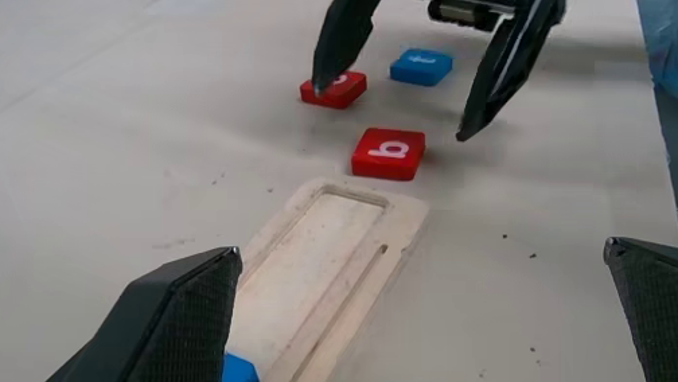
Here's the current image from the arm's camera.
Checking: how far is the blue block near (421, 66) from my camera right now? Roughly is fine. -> 0.32 metres.
